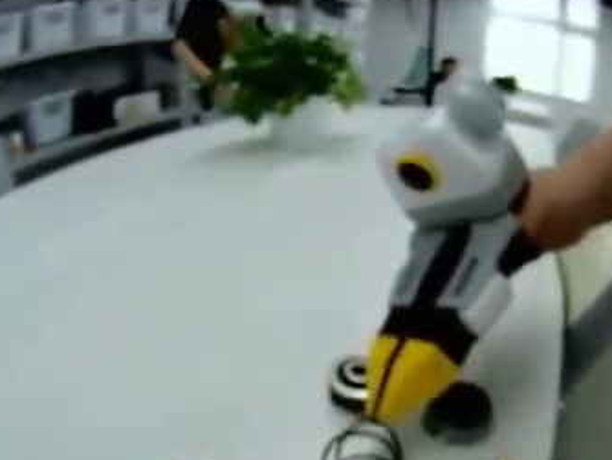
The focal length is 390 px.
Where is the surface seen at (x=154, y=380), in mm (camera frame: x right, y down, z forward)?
(-116, 108, 260)

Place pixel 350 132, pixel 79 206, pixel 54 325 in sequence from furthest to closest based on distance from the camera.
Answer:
1. pixel 350 132
2. pixel 79 206
3. pixel 54 325

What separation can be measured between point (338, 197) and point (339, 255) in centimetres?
19.5

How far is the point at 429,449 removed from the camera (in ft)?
0.65

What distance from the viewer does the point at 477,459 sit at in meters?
0.19

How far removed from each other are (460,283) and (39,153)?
86.93 inches

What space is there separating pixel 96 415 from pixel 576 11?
519.8 cm

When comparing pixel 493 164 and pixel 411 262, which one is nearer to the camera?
pixel 493 164

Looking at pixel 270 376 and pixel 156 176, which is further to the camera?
pixel 156 176

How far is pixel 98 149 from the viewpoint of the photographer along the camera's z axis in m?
2.39

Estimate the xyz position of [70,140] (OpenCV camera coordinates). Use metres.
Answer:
(-1.332, -0.552, 1.880)

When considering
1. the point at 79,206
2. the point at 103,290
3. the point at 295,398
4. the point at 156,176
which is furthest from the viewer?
the point at 156,176

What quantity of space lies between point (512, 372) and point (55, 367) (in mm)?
376

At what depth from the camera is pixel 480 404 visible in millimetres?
204

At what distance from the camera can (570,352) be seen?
0.920ft

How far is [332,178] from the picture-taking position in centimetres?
68.7

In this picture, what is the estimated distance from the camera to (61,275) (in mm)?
411

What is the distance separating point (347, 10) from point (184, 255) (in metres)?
4.20

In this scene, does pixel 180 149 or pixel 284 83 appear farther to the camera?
pixel 180 149

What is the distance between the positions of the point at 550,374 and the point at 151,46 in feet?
9.92

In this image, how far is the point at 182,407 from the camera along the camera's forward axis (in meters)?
0.24

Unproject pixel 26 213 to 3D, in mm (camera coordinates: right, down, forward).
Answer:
(-576, -58, 652)

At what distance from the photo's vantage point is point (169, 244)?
1.538 feet
